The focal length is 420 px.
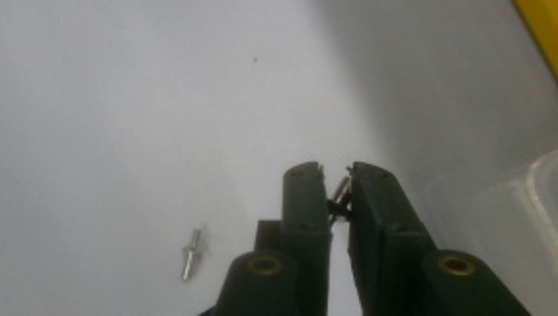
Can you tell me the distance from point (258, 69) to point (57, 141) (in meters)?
0.10

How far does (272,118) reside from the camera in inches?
7.69

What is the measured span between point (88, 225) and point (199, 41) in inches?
3.79

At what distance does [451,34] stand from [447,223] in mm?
94

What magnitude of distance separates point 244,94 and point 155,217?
6.8 centimetres

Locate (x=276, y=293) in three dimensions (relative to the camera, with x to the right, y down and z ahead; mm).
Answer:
(0, 21, 65)

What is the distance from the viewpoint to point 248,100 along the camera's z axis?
197mm

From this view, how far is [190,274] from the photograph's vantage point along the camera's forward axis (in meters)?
0.18

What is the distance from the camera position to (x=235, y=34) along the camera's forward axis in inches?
8.05

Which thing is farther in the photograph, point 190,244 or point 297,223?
point 190,244

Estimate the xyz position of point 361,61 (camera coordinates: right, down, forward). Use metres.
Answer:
(0.040, -0.046, 0.204)

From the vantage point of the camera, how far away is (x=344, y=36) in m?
0.21

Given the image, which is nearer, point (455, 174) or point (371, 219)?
point (371, 219)

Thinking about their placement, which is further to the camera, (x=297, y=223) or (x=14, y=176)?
(x=14, y=176)

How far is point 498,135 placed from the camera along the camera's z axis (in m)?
0.20

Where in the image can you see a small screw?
(338,196)

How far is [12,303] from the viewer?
6.80 inches

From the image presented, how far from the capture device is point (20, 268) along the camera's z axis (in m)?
0.18
